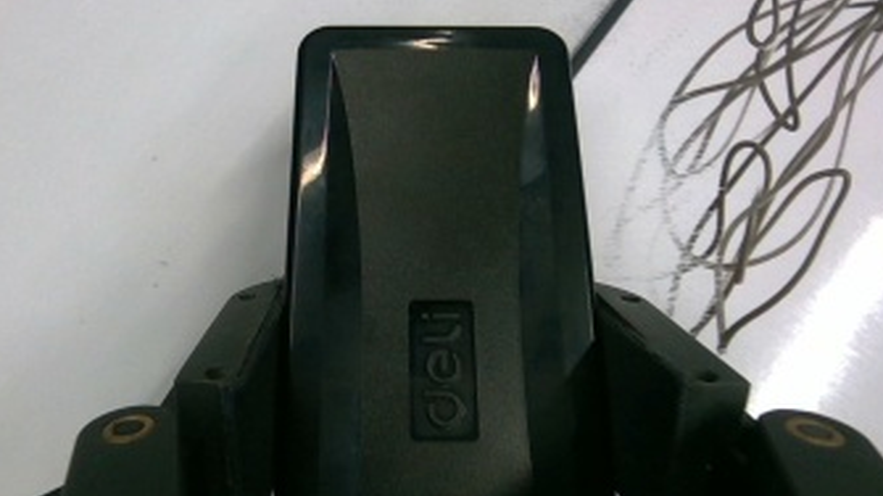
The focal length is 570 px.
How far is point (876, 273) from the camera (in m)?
0.12
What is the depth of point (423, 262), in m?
0.08
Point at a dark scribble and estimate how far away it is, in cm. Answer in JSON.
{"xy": [749, 141], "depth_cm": 12.6}
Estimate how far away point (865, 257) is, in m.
0.12
